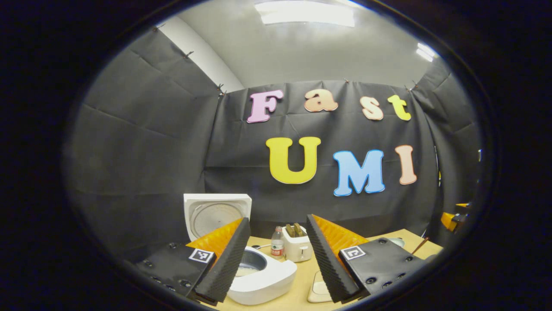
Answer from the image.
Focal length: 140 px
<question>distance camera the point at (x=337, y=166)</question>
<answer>It's 806 millimeters away.</answer>
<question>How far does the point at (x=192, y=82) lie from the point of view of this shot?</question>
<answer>It's about 824 millimeters away.</answer>
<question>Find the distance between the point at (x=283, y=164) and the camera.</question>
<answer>881 millimeters from the camera.</answer>
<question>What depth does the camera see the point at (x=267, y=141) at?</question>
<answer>Approximately 941 millimeters.</answer>
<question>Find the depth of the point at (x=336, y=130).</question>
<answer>About 871 millimeters.</answer>
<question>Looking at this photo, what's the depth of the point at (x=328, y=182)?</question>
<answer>It's about 792 millimeters away.</answer>
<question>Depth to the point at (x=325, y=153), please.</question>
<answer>About 847 millimeters.</answer>
